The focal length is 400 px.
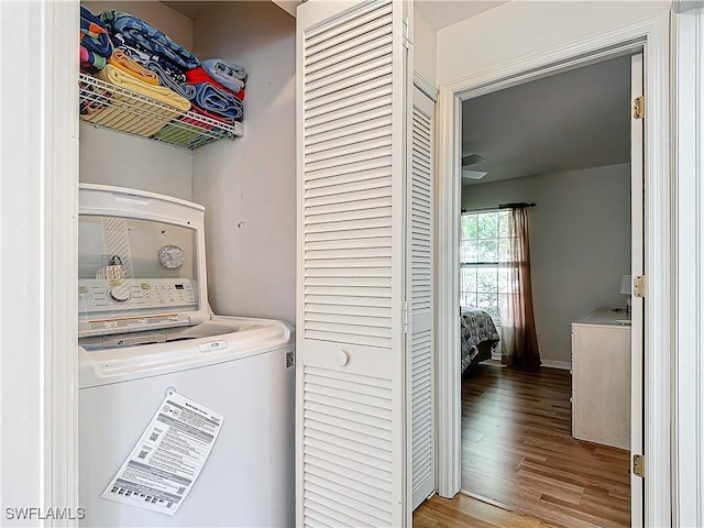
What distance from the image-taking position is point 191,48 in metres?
2.22

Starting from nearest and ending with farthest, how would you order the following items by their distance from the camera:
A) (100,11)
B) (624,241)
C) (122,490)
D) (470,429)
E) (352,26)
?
(122,490)
(352,26)
(100,11)
(470,429)
(624,241)

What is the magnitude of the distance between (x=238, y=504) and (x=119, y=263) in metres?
0.98

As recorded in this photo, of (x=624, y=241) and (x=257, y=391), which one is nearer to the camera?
(x=257, y=391)

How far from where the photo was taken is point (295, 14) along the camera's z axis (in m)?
1.46

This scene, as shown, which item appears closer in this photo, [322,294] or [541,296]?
[322,294]

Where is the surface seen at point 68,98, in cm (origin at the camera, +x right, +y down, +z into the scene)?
(-54, -31, 76)

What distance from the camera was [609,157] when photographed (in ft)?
14.3

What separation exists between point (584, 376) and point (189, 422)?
2734mm

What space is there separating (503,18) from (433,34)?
0.34 meters

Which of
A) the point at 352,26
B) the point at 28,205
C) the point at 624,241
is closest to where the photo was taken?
the point at 28,205

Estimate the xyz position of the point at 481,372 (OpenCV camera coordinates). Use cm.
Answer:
(154, 129, 476)

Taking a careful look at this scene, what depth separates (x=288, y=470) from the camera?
151 centimetres

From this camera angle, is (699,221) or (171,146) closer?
(699,221)

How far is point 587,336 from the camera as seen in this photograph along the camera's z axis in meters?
2.90

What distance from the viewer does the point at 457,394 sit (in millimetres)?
2066

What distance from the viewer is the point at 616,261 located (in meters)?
4.61

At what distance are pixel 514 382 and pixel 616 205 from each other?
7.77 feet

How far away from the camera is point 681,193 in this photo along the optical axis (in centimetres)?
135

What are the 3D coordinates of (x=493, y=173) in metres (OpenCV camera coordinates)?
(1.76, -1.13, 4.96)

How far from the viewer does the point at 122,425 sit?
39.8 inches

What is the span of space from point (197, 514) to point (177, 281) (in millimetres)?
923

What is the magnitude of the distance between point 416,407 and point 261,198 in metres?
1.22
